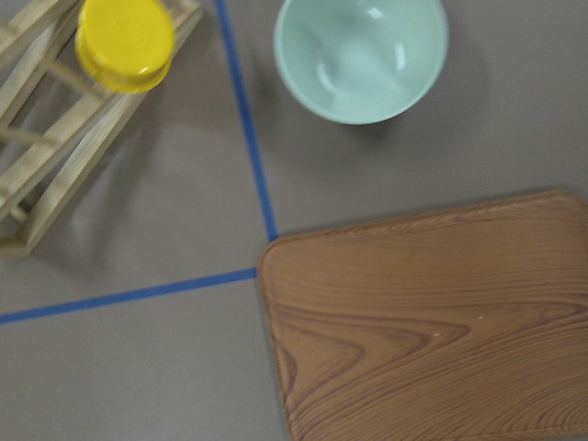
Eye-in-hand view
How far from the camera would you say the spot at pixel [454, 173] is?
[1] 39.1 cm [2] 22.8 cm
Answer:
[1] 39.1 cm
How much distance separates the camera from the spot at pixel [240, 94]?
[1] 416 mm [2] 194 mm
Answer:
[1] 416 mm
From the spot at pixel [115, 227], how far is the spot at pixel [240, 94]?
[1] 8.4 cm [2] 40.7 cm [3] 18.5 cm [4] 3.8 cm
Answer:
[3] 18.5 cm
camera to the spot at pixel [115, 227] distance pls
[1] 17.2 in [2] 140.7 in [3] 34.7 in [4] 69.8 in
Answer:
[1] 17.2 in
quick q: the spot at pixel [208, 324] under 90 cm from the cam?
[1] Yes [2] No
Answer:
[1] Yes
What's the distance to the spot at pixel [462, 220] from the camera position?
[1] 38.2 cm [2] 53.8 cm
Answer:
[1] 38.2 cm
